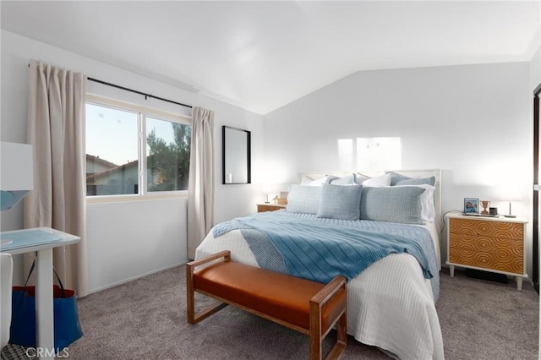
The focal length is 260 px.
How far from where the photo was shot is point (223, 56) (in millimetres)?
2916

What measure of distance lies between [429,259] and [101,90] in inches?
133

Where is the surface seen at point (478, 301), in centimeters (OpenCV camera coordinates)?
(186, 108, 231)

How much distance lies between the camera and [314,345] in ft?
4.46

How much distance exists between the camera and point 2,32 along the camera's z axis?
6.70 ft

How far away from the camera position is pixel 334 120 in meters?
4.04

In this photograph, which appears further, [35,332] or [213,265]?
[213,265]

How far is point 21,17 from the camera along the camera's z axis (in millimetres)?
1976

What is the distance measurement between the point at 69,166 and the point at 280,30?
240cm

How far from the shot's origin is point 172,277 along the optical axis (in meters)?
2.95

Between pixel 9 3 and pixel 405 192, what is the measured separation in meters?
3.60

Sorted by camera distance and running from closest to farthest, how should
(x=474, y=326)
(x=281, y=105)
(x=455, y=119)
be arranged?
(x=474, y=326), (x=455, y=119), (x=281, y=105)

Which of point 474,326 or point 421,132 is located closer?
point 474,326

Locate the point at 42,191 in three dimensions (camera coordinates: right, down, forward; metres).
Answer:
(-1.89, 0.09, 2.16)

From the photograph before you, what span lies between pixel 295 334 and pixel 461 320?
4.28 ft

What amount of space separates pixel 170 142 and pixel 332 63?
239 cm

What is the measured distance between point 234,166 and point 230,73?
1437mm

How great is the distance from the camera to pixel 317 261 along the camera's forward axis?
1.81 metres

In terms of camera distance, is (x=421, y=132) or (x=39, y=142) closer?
(x=39, y=142)

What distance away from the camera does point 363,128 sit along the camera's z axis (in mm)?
3795

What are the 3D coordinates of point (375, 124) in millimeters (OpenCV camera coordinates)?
(1499, -789, 3699)

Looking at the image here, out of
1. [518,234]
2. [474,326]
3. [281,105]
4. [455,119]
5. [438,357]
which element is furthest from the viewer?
[281,105]

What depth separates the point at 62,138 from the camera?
227 centimetres
